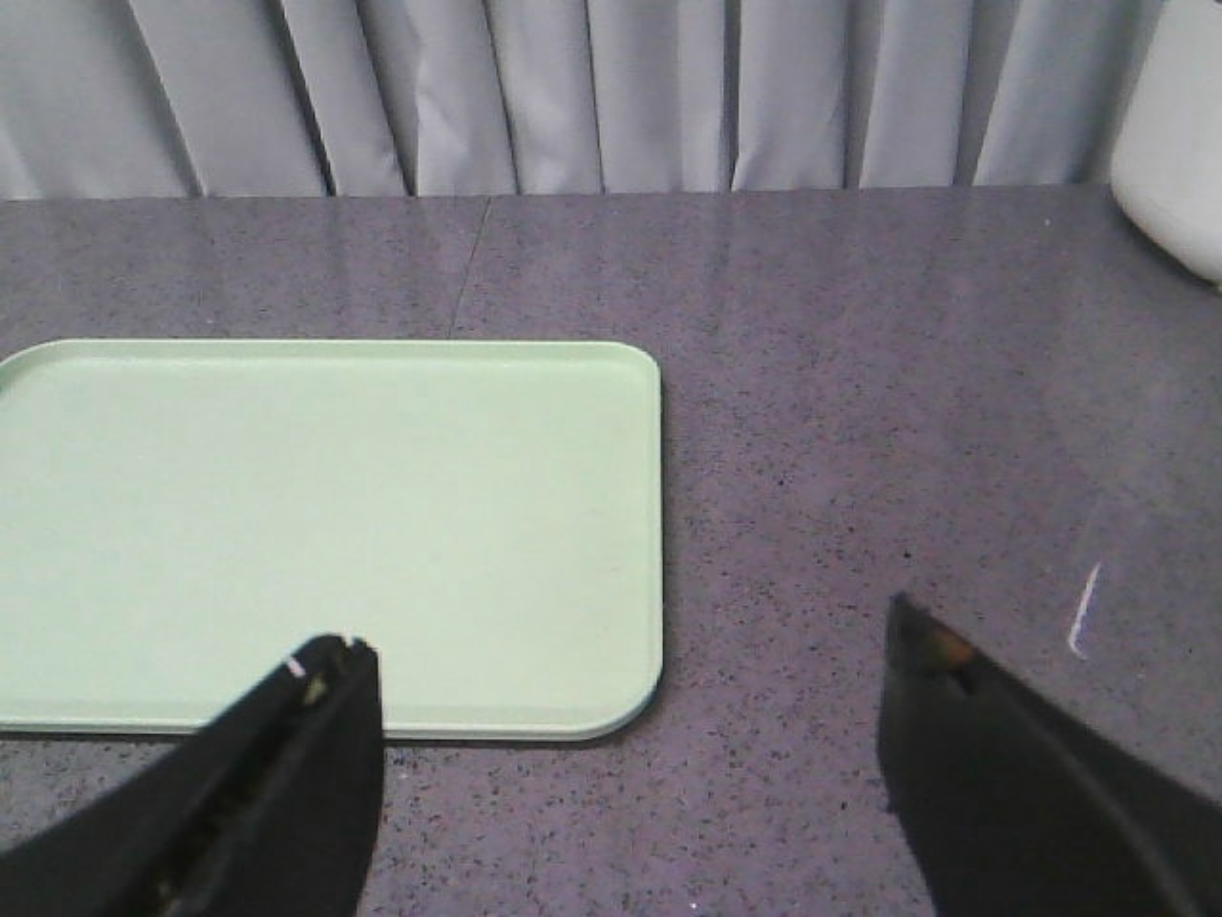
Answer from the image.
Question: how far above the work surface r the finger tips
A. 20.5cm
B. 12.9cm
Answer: A.

